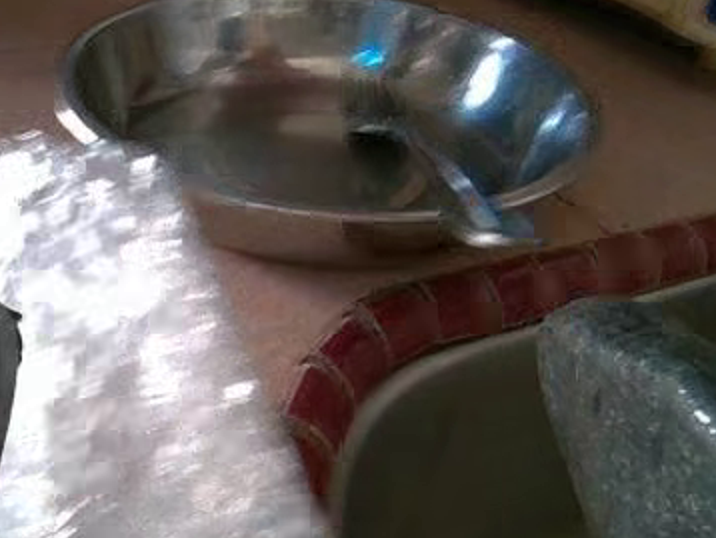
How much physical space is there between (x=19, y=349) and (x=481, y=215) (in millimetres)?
133

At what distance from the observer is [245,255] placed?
0.726 ft

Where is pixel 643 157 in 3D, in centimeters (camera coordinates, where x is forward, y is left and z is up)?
(30.0, -10.0, 4.0)

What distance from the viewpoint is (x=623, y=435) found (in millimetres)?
84

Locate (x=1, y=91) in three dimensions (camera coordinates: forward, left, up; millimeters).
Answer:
(288, 136, 68)

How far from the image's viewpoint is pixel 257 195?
0.839 feet

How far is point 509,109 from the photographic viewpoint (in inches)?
10.45

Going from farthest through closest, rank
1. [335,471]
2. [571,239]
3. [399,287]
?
1. [571,239]
2. [399,287]
3. [335,471]

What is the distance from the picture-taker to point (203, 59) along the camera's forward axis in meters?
0.29

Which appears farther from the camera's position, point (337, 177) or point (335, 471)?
point (337, 177)

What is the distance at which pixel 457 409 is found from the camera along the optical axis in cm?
22.8

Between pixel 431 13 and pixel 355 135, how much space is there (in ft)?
0.18

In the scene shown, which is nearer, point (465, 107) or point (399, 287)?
point (399, 287)

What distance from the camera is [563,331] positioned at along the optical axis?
0.10 m

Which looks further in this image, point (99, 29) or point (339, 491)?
point (99, 29)

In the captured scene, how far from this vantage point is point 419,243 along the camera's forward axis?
0.22 metres

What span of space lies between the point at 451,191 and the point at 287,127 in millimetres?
86

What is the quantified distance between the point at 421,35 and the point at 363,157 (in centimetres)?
5.5

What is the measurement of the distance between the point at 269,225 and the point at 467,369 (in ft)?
0.22

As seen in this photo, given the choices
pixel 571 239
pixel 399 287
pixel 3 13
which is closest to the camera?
pixel 399 287

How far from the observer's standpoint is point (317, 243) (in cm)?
21.0

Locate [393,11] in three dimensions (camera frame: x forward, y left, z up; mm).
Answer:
(297, -12, 94)
